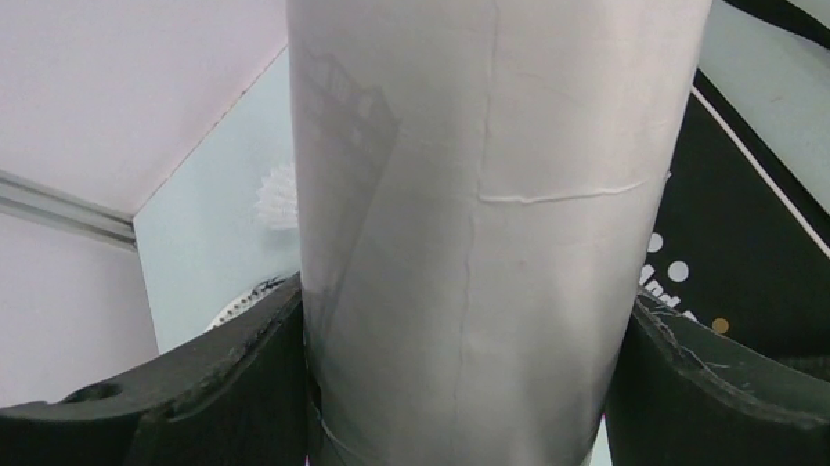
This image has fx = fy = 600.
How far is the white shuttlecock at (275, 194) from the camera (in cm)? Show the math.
Actual size ≈ 5.5 cm
Opposite edges: (274, 168), (277, 230)
Apparent size = √((277 − 274)² + (230 − 168)²) = 62 px
Distance from the camera = focal length × actual size / apparent size = 600 × 5.5 / 62 = 53.2 cm
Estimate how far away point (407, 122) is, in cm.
7.0
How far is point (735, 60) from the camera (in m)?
0.384
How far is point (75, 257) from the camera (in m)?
0.672
